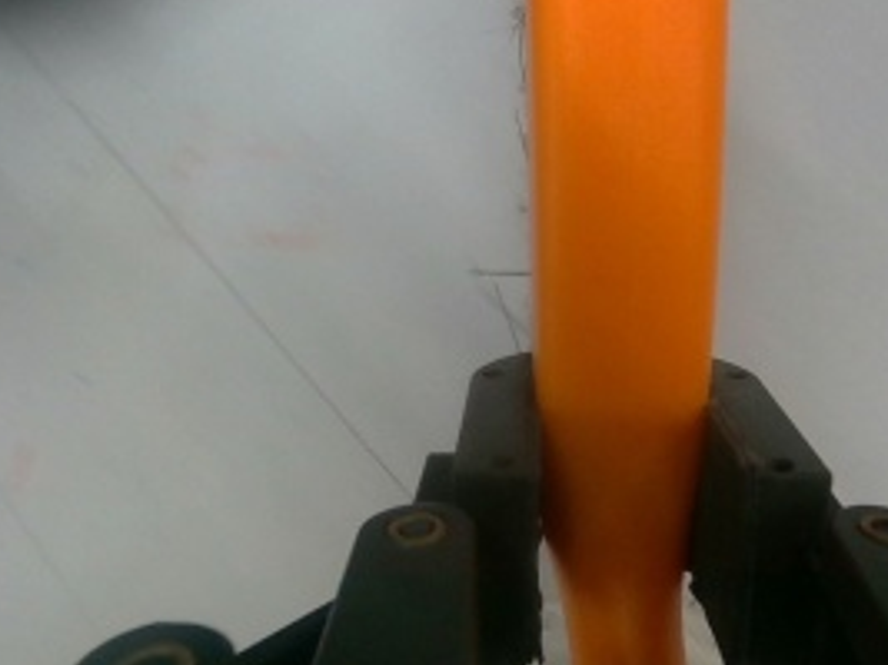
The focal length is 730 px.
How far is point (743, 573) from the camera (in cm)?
7.7
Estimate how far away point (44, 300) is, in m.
0.20
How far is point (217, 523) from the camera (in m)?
0.18
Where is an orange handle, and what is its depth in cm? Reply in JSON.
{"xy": [626, 31], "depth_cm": 7.6}
